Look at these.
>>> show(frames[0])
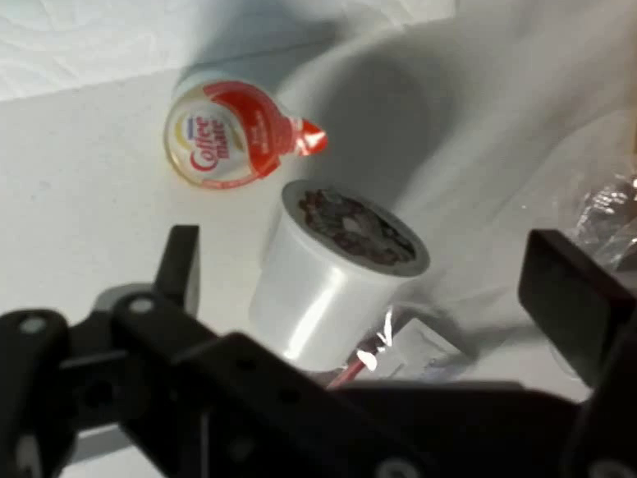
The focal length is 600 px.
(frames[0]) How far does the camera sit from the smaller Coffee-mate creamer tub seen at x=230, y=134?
168 mm
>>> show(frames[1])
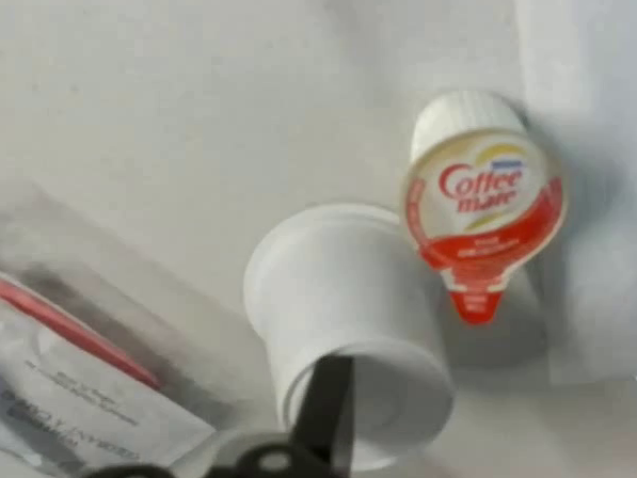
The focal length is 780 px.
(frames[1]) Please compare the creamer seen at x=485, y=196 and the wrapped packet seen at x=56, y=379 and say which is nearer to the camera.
The creamer
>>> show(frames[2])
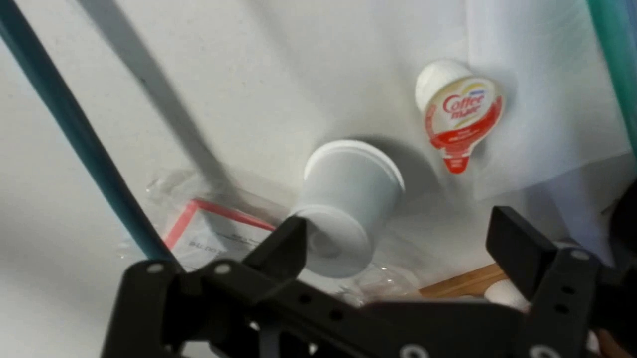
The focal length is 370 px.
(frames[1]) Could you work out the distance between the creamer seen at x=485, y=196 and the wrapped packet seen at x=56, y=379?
112 mm
